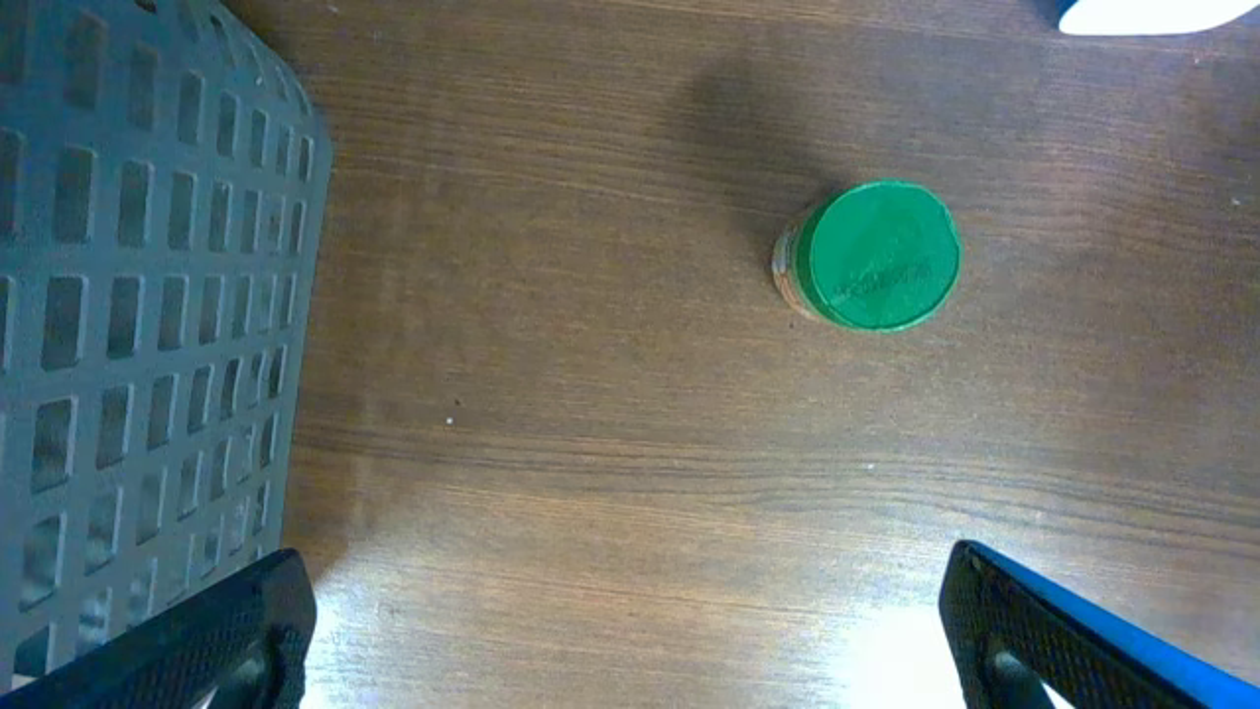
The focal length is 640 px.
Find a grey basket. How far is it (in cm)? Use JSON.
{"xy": [168, 148], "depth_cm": 21.5}
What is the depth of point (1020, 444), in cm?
36.7
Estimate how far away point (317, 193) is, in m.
0.35
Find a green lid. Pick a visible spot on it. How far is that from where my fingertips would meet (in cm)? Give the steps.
Where the fingertips would meet: at (626, 582), depth: about 9.5 cm
Green lid: at (877, 247), depth: about 27.7 cm
Ahead = object depth - fingertip depth = 27.7 - 9.5 = 18.2 cm
Right of the fingertips: about 10.7 cm
Down from the fingertips: about -8.1 cm
Distance = sqrt(ahead^2 + right^2 + down^2) = sqrt(18.2^2 + 10.7^2 + (-8.1)^2) = 22.6 cm
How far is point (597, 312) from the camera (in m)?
0.36
